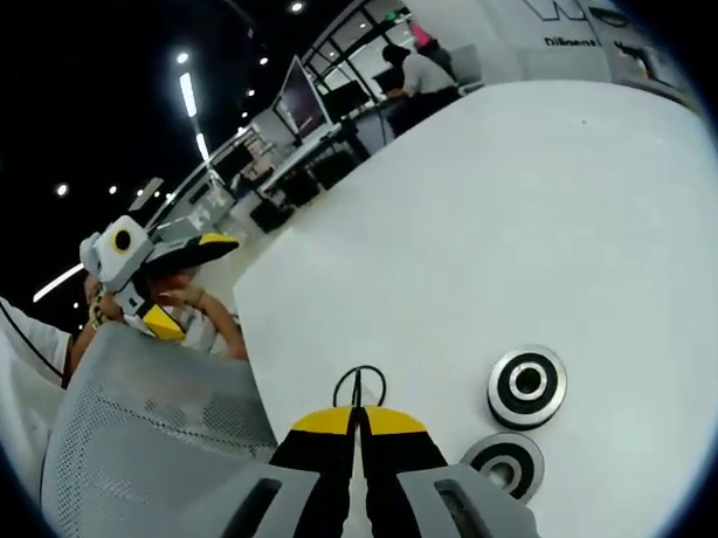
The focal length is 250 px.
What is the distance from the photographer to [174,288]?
25.3 centimetres

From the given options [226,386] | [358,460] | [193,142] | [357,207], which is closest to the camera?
[358,460]

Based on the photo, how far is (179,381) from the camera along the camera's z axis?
17.9cm

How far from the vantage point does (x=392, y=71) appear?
2451 mm

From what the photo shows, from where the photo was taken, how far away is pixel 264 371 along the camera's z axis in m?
0.228

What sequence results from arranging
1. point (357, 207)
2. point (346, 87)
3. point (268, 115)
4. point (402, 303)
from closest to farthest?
1. point (402, 303)
2. point (357, 207)
3. point (346, 87)
4. point (268, 115)

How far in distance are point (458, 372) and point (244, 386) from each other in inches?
8.93

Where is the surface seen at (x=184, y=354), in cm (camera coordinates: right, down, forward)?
(-19.5, 9.2, 21.3)

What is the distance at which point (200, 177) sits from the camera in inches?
167.01

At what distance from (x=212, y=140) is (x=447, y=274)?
17.935 ft

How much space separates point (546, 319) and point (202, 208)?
18.705 feet

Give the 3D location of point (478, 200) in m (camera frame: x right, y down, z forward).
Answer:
(0.126, -0.074, 0.233)

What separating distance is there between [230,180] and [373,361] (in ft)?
12.427

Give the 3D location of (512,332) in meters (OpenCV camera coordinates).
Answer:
(0.094, 0.037, 0.126)

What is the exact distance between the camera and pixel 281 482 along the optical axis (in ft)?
0.138

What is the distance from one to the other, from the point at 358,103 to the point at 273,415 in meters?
2.892

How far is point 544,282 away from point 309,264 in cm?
28.2

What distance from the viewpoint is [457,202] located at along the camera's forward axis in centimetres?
25.0

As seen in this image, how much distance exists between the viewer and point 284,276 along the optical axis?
0.356 m

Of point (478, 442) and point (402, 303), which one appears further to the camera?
point (402, 303)

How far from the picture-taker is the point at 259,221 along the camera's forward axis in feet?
11.447

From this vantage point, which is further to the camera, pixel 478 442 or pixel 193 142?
pixel 193 142

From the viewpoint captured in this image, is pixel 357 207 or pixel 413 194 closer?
pixel 413 194
